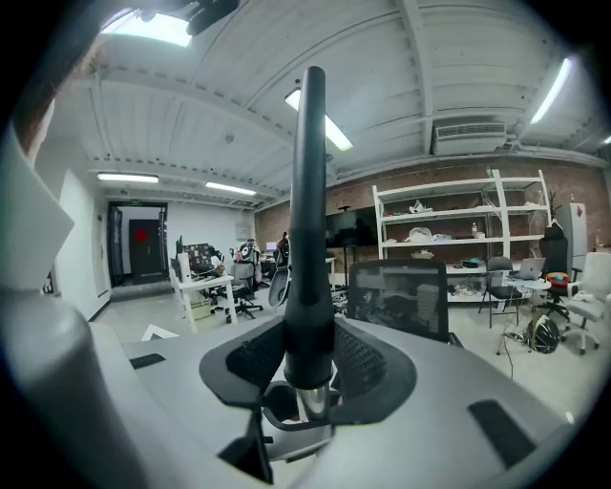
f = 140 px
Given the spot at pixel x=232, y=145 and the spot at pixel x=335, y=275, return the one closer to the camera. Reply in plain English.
Looking at the spot at pixel x=232, y=145 and the spot at pixel x=335, y=275, the camera sits closer to the spot at pixel x=232, y=145.
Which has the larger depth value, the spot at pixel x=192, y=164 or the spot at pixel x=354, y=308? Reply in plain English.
Between the spot at pixel x=354, y=308 and the spot at pixel x=192, y=164, the one that lies farther from the camera is the spot at pixel x=192, y=164.
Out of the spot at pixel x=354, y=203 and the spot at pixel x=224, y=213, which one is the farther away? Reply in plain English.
Of the spot at pixel x=354, y=203 and the spot at pixel x=224, y=213, the more remote from the camera is the spot at pixel x=224, y=213.
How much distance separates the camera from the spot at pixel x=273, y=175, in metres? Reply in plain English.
The picture puts the spot at pixel x=273, y=175 at a depth of 3.54 m.
